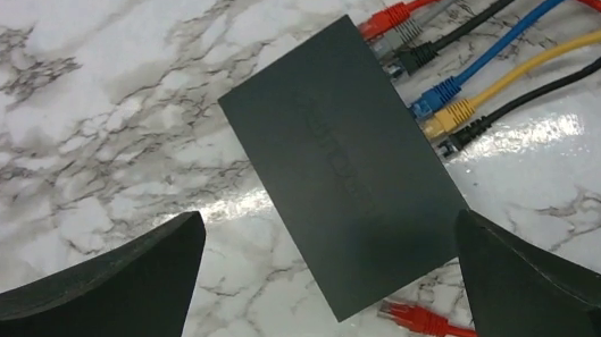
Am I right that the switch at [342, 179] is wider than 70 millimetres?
Yes.
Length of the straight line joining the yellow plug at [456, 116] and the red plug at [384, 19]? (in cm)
Best guess: 7.6 centimetres.
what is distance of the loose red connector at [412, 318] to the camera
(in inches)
It's about 10.5 inches away.
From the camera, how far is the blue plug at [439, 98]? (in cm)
About 26.6 centimetres from the camera.
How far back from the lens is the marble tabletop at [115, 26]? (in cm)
Approximately 33.5 centimetres.
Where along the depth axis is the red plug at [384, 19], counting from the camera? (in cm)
The depth is 27.9 centimetres.
